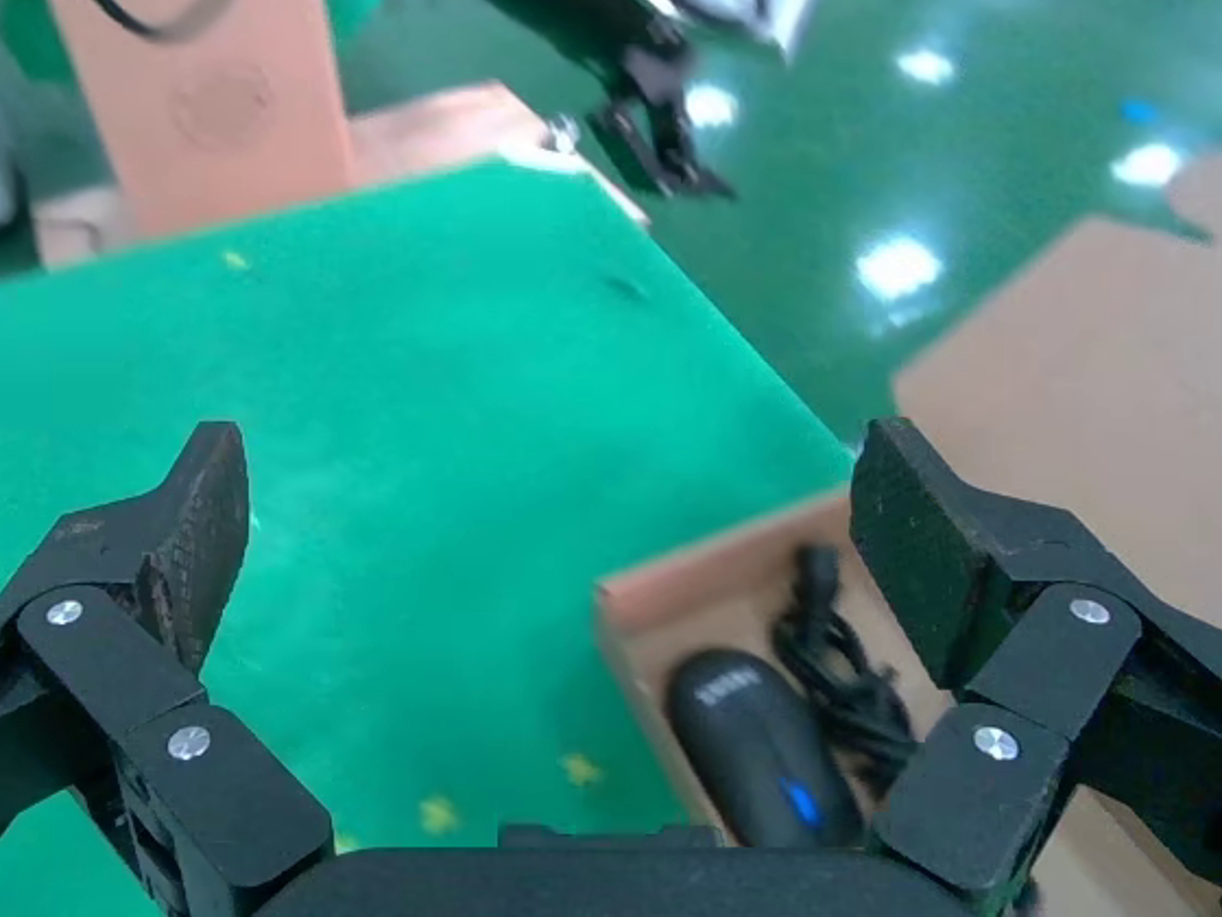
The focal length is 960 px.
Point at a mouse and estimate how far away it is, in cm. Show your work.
Location: (743, 719)
Opposite edges: (706, 788), (819, 725)
Span in pixels = sqrt((819 - 706)^2 + (788 - 725)^2) = 129 px
Physical span ≈ 5.7 cm
Distance = focal length * physical span / span in pixels = 960 * 5.7 / 129 = 42.4 cm
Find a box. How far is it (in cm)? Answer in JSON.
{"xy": [1166, 391], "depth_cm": 38.2}
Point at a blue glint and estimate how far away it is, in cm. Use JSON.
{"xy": [793, 791], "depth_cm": 38.8}
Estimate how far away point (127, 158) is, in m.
1.387
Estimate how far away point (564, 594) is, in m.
0.496
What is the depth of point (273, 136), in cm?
143.9
